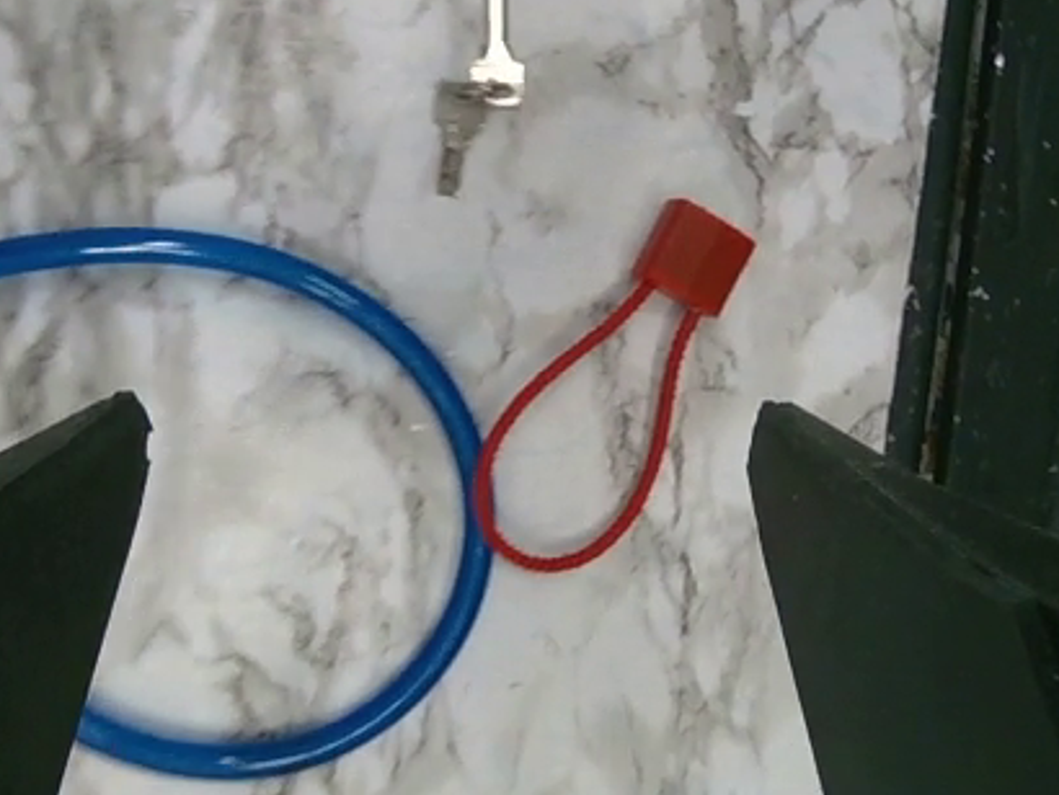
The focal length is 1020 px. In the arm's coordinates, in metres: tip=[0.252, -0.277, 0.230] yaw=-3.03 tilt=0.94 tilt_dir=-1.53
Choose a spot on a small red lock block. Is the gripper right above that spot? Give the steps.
Small red lock block: pixel (693, 261)
Where the gripper would land: (416, 394)
Offset right in the picture ~ 0.095 m
Offset up in the picture ~ 0.046 m
Picture right, in the arm's axes = (cos(yaw), sin(yaw)) = (cos(-3.03), sin(-3.03)) = (-0.994, -0.111)
Picture up, in the arm's axes = (-sin(yaw), cos(yaw)) = (0.111, -0.994)
Move = offset right * picture right + offset up * picture up = 0.095 * (-0.994, -0.111) + 0.046 * (0.111, -0.994) = (-0.089, -0.056) m
Target = tip + move = (0.252, -0.277) + (-0.089, -0.056) = (0.163, -0.333) m
Length of the move = sqrt((-0.089)**2 + (-0.056)**2) = 0.105 m
Lined up (within 0.02 m)? 0.105 >= 0.02, so no
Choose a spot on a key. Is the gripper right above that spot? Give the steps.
Key: pixel (463, 109)
Where the gripper would land: (416, 394)
Offset right in the picture ~ 0.016 m
Offset up in the picture ~ 0.101 m
Picture right, in the arm's axes = (cos(yaw), sin(yaw)) = (cos(-3.03), sin(-3.03)) = (-0.994, -0.111)
Picture up, in the arm's axes = (-sin(yaw), cos(yaw)) = (0.111, -0.994)
Move = offset right * picture right + offset up * picture up = 0.016 * (-0.994, -0.111) + 0.101 * (0.111, -0.994) = (-0.005, -0.102) m
Target = tip + move = (0.252, -0.277) + (-0.005, -0.102) = (0.247, -0.379) m
Length of the move = sqrt((-0.005)**2 + (-0.102)**2) = 0.102 m
Lined up (within 0.02 m)? 0.102 >= 0.02, so no
